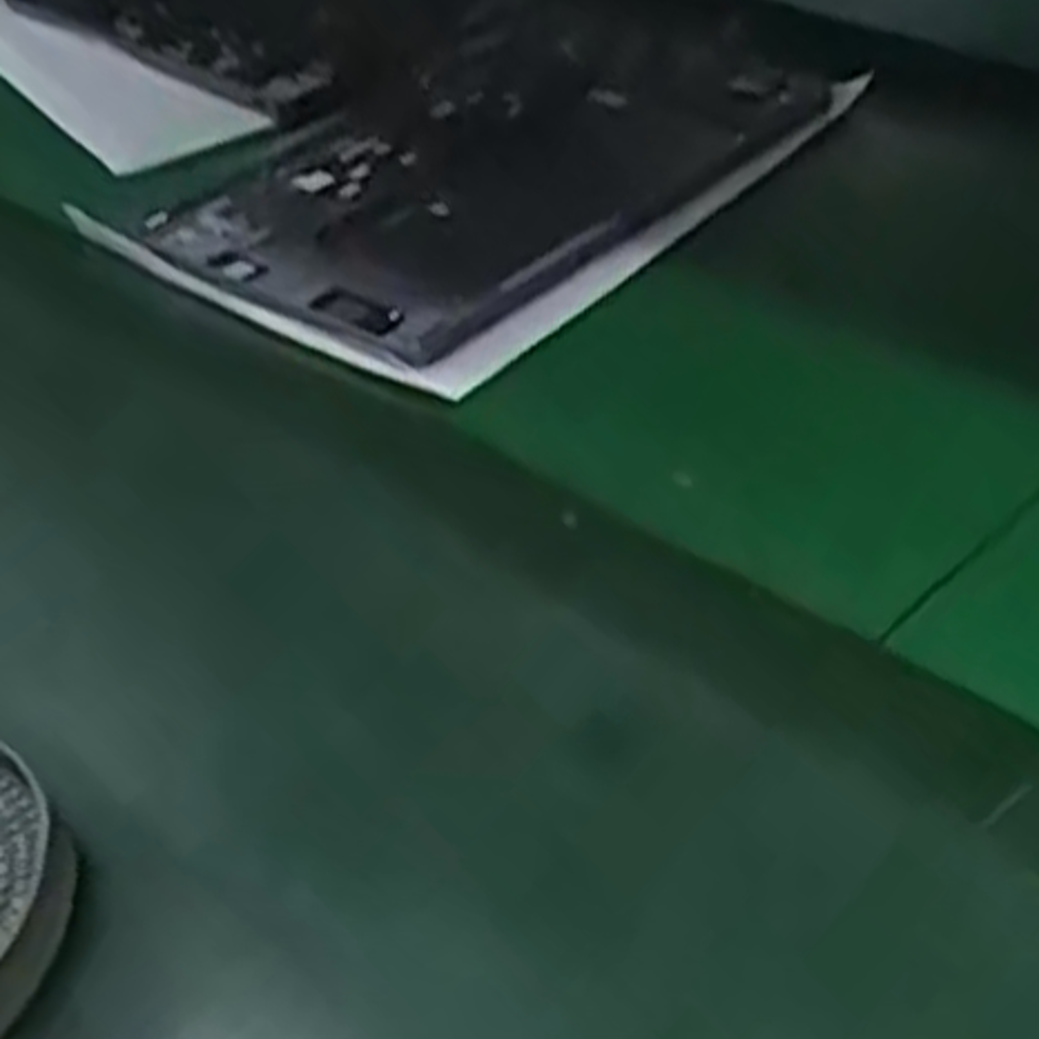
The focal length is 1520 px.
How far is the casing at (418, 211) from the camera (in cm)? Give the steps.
Edges: (67, 211), (870, 71)
Physical size ~ 32.8 cm
Apparent size = sqrt((870 - 67)**2 + (211 - 71)**2) = 815 px
Depth = focal length * physical size / apparent size = 1520 * 32.8 / 815 = 61.2 cm
